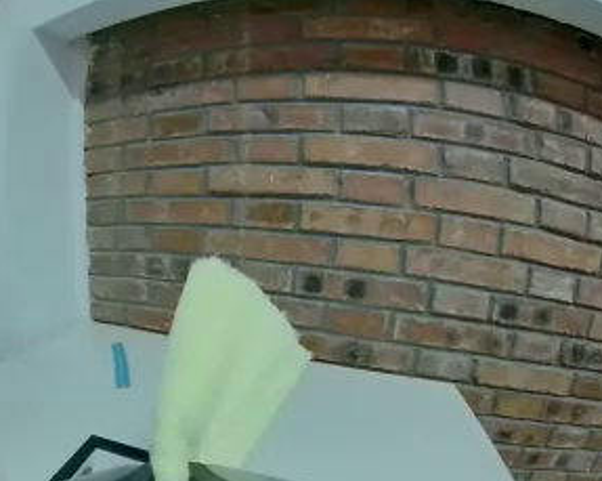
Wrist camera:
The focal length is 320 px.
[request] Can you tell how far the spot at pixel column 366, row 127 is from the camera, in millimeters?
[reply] ~586 millimeters
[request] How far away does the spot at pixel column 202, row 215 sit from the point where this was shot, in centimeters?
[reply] ~59.8 centimeters
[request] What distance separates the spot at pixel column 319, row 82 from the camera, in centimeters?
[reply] ~58.5 centimeters
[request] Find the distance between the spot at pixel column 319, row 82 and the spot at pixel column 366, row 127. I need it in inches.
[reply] ~4.4 inches
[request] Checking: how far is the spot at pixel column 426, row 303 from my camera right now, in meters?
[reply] ~0.588 meters
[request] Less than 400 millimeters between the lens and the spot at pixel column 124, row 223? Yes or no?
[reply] no
